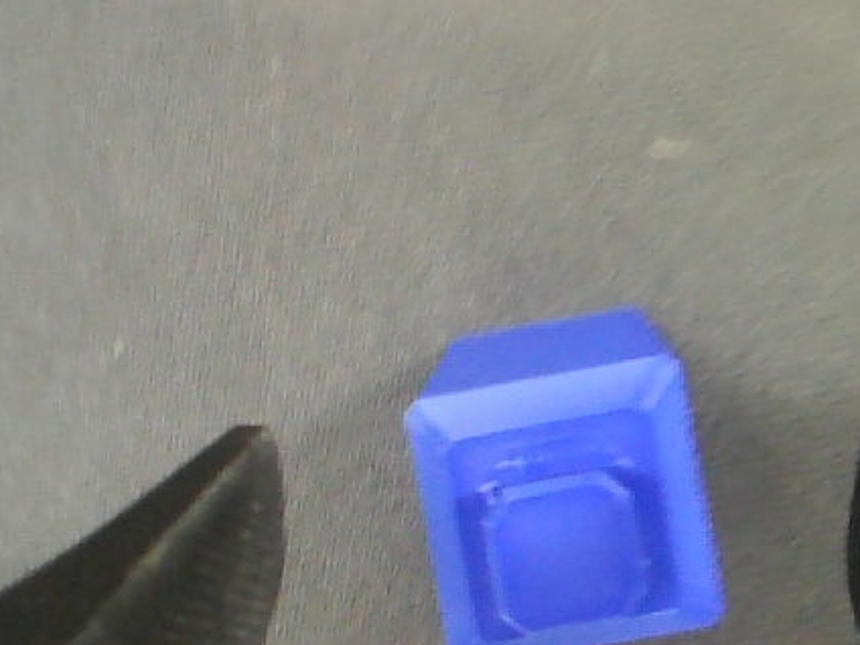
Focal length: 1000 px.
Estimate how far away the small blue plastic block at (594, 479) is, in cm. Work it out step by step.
Actual span: about 4.5 cm
Endpoints: (426, 511), (695, 461)
Span in the image = sqrt((695 - 426)^2 + (511 - 461)^2) = 274 px
Depth = focal length * actual span / span in the image = 1000 * 4.5 / 274 = 16.4 cm
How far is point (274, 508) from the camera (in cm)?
11.6
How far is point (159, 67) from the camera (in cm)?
23.0
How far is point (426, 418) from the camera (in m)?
0.167
